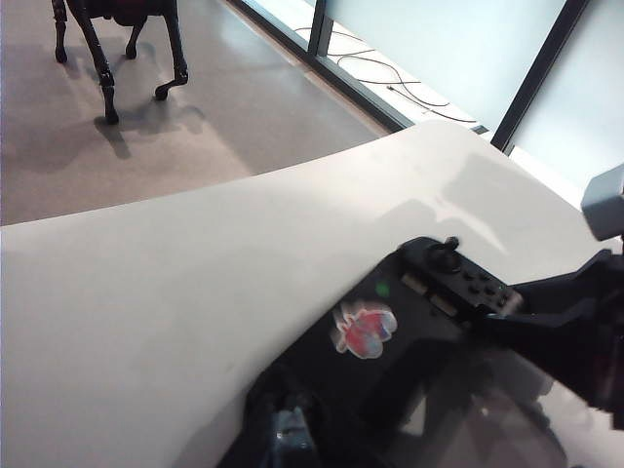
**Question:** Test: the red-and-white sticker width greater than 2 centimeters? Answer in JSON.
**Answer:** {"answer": true}

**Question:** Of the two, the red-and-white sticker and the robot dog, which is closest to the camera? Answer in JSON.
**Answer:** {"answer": "red-and-white sticker"}

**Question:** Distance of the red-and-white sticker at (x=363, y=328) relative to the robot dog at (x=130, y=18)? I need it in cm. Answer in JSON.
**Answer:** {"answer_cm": 146.4}

